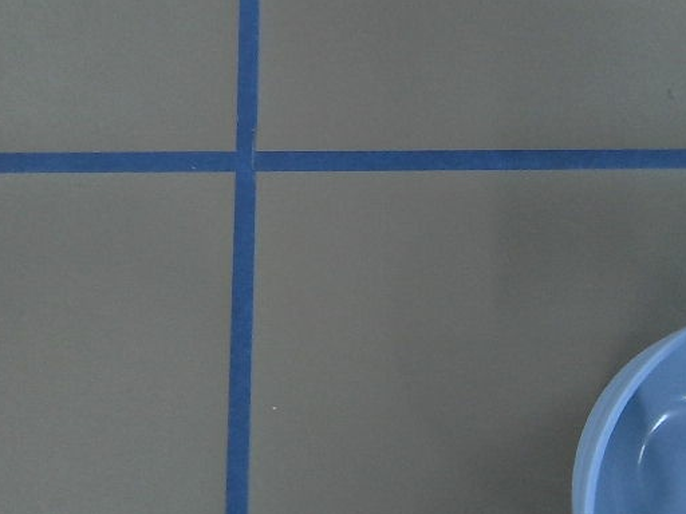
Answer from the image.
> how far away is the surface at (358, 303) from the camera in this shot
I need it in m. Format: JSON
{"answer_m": 0.291}
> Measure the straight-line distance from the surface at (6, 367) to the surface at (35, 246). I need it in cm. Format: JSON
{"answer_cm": 5.7}
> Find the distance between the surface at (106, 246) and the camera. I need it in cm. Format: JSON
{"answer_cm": 29.8}
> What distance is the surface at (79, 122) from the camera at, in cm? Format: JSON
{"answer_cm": 30.2}
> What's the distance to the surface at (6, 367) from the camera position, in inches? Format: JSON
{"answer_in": 11.6}
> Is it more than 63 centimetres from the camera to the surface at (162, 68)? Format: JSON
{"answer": false}
